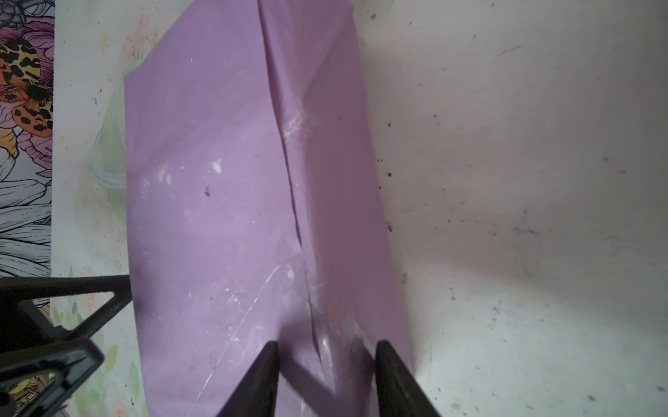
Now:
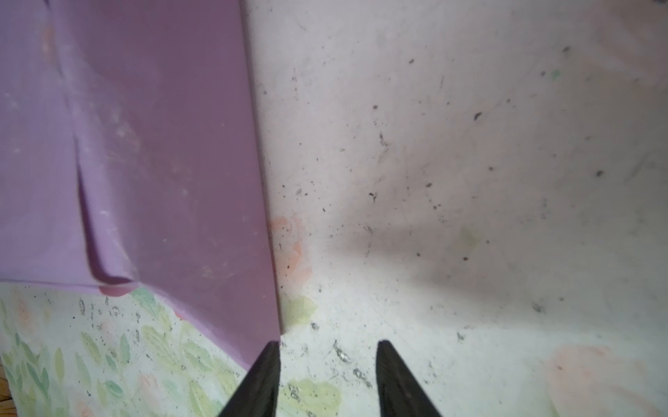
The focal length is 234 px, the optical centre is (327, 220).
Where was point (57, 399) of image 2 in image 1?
[95, 381]
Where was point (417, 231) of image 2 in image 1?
out of view
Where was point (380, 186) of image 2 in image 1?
out of view
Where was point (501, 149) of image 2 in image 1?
out of view
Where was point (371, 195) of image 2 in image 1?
out of view
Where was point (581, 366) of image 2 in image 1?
out of view
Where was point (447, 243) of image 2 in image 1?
out of view
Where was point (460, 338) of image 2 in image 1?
out of view
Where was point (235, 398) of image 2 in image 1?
on the gripper
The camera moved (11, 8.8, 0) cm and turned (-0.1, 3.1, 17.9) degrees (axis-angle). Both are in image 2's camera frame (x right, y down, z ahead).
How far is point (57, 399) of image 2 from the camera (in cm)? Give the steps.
Match in image 1: (95, 381)
Lens distortion: small, but non-square pixels can throw off triangulation
Depth ≈ 34.4 cm
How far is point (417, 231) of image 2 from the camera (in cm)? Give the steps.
Match in image 1: out of view, so can't triangulate
Depth ≈ 11.6 cm
